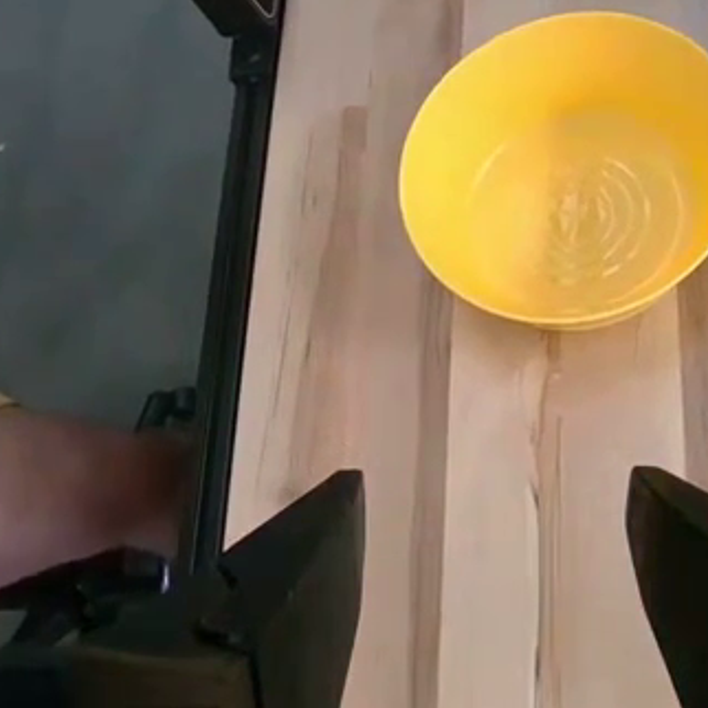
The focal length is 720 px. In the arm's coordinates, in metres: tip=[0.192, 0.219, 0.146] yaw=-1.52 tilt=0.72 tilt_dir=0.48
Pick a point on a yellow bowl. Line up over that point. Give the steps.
Yellow bowl: pixel (579, 155)
Spot straight below the gripper: (619, 544)
Offset right in the image ≈ -0.004 m
Offset up in the image ≈ 0.154 m
Image right, in the arm's axes = (cos(yaw), sin(yaw)) = (cos(-1.52), sin(-1.52)) = (0.051, -0.999)
Image up, in the arm's axes = (-sin(yaw), cos(yaw)) = (0.999, 0.051)
Move = offset right × image right + offset up × image up = -0.004 × (0.051, -0.999) + 0.154 × (0.999, 0.051) = (0.154, 0.012) m
Goal = tip + move = (0.192, 0.219) + (0.154, 0.012) = (0.346, 0.231) m
Length of the move = √(0.154² + 0.012²) = 0.154 m
Lined up to begin with (within 0.02 m)? 0.154 ≥ 0.02, so no
